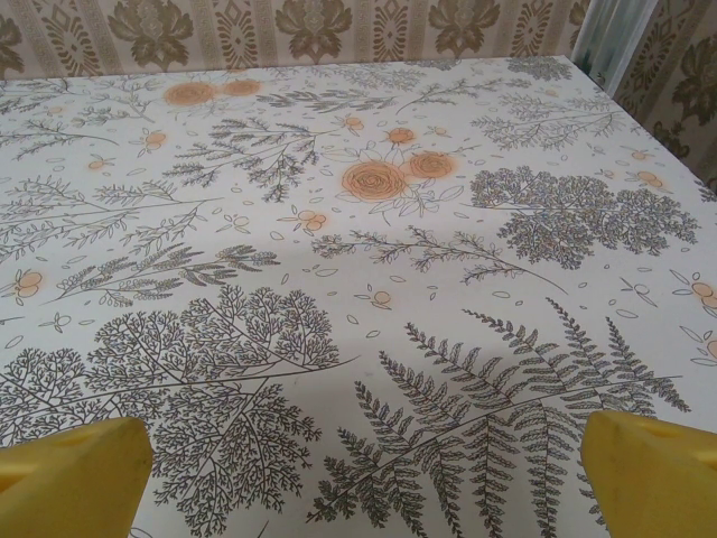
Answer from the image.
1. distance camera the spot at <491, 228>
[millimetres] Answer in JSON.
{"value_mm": 249}
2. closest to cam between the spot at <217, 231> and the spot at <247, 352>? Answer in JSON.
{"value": "spot at <247, 352>"}
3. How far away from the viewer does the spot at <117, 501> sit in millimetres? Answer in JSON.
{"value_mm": 82}
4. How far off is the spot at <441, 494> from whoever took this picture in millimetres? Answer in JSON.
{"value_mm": 155}
